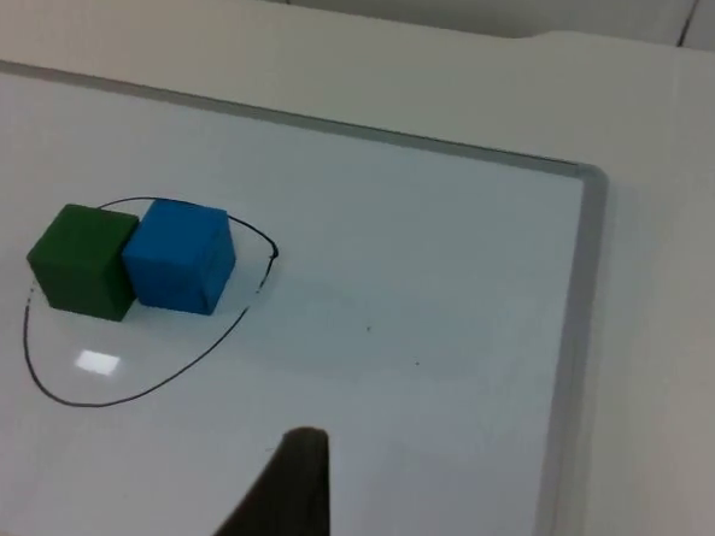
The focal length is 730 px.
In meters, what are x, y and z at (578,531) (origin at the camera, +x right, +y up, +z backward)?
(0.116, -0.139, -0.385)

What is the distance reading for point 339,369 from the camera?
452 millimetres

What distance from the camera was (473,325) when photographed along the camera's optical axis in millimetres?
475

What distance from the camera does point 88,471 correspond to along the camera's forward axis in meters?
0.408

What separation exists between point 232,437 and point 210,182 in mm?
224

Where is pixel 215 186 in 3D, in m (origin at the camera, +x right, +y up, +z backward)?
(-0.109, 0.063, -0.565)

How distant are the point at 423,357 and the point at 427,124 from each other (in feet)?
0.798

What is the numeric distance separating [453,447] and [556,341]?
4.09 inches

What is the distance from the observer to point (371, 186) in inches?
22.27

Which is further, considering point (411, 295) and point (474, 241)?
point (474, 241)

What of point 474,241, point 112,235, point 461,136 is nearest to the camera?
point 112,235

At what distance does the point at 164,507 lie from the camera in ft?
1.291

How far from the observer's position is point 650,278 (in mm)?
506

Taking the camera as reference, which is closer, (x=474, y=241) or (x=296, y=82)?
(x=474, y=241)

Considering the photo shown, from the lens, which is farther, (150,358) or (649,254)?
(649,254)

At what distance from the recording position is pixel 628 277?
0.507m

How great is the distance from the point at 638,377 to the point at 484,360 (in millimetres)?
94

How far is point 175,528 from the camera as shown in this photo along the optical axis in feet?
1.266

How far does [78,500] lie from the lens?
397 millimetres

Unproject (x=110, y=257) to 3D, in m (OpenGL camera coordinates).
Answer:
(-0.147, 0.006, -0.441)

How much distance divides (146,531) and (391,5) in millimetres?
573

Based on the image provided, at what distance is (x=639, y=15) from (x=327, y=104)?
1.016 ft

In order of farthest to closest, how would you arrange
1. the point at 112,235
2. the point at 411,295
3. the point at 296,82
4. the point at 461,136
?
1. the point at 296,82
2. the point at 461,136
3. the point at 411,295
4. the point at 112,235
